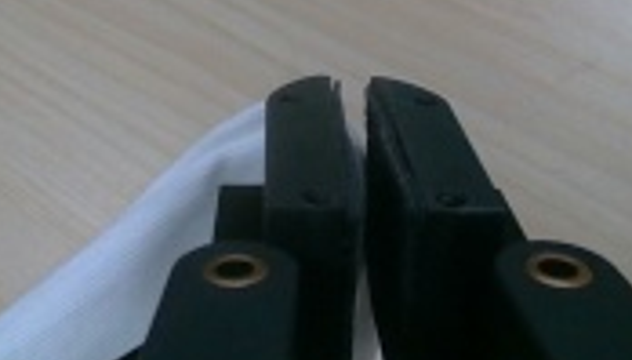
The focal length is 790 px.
(1) distance from camera to point (339, 325), in m?
Solution: 0.079 meters.
(2) How much depth separates point (535, 267) from point (52, 38), in m?
Solution: 0.213 meters.
(3) From where this photo was taken, how far away is point (550, 292), in m?
Solution: 0.070 meters.
(4) Farther one, point (176, 45) or point (335, 314)?
Solution: Point (176, 45).
(5) How far does point (423, 260) lie from the point of view of this shot, in m?
Solution: 0.078 meters.
(6) Length of the straight line joining point (550, 292) and point (423, 260), in m?
Solution: 0.013 meters.
(7) Compute the norm of the vector from point (339, 325) to point (52, 38). (in m)
Solution: 0.240 meters.
